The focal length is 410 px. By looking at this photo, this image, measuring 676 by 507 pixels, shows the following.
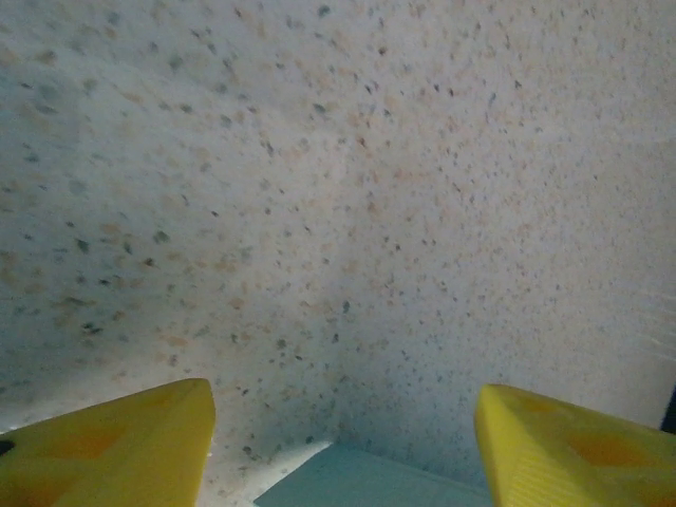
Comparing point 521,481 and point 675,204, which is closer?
point 521,481

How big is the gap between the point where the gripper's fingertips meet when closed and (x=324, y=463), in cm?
7.0

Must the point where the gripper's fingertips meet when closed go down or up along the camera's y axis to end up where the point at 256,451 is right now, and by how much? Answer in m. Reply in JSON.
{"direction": "down", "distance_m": 0.032}

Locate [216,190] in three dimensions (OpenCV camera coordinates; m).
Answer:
(-0.032, -0.016, 0.106)

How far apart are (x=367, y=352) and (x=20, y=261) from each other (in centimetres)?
11.3

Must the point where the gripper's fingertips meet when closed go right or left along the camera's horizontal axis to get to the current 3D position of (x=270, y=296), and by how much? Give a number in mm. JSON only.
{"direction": "left", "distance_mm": 22}

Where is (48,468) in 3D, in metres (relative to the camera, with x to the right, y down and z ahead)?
(-0.041, 0.031, 0.058)

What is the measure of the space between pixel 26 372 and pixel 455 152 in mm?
150

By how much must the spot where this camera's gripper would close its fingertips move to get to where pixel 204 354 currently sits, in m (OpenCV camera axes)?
(-0.039, -0.005, 0.023)

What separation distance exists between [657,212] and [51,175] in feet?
1.353

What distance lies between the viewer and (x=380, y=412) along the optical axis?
0.570 feet

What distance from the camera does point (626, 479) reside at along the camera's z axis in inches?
2.20

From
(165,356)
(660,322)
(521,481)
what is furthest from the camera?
(660,322)

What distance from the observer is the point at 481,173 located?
17.4 cm

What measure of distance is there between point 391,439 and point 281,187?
128 millimetres

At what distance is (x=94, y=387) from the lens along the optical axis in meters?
0.100

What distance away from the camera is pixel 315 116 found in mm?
119

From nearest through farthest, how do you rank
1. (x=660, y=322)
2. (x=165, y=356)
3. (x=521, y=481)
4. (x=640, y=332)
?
(x=521, y=481)
(x=165, y=356)
(x=640, y=332)
(x=660, y=322)

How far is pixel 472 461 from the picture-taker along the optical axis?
240 millimetres

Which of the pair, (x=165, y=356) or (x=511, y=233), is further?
(x=511, y=233)

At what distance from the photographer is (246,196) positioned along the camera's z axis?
11.2cm

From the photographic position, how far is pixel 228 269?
11.4 cm

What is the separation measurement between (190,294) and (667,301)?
1.659 feet

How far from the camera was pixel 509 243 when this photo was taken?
0.203 meters

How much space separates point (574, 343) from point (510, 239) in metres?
0.144

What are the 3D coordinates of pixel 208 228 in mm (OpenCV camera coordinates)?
(-34, -6, 108)

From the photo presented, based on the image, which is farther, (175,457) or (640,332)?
(640,332)
